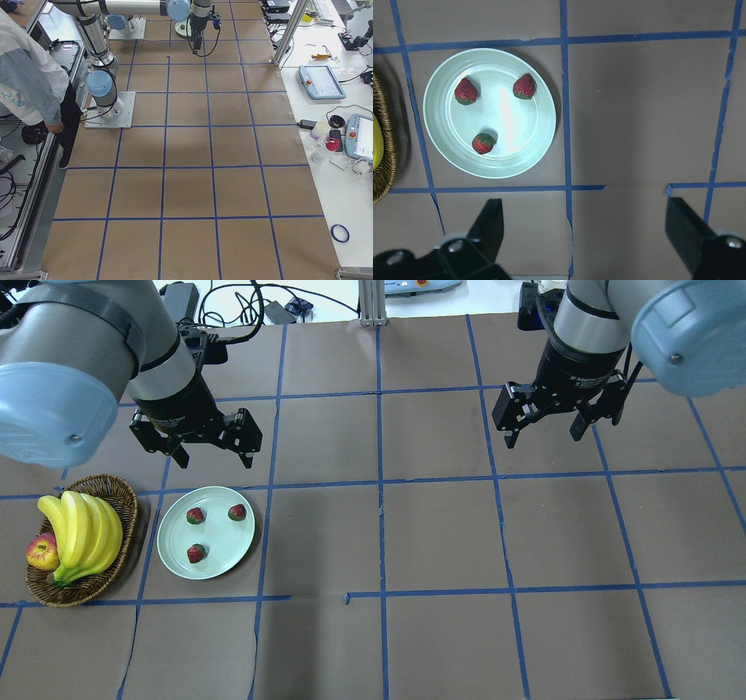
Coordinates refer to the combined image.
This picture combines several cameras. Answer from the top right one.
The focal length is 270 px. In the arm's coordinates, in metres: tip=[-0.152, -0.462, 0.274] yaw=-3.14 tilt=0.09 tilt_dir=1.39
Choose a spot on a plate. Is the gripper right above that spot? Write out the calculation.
Plate: pixel (513, 122)
Going straight down, the gripper lands at: (578, 112)
Offset right in the picture ≈ -0.100 m
Offset up in the picture ≈ -0.013 m
Picture right, in the arm's axes = (cos(yaw), sin(yaw)) = (cos(-3.14), sin(-3.14)) = (-1.000, -0.002)
Picture up, in the arm's axes = (-sin(yaw), cos(yaw)) = (0.002, -1.000)
Move = offset right × picture right + offset up × picture up = -0.100 × (-1.000, -0.002) + (-0.013) × (0.002, -1.000) = (0.100, 0.013) m
New position = tip + move = (-0.152, -0.462) + (0.100, 0.013) = (-0.052, -0.449) m
Distance to move = √(0.100² + 0.013²) = 0.101 m
Lined up (within 0.02 m)? 0.101 ≥ 0.02, so no
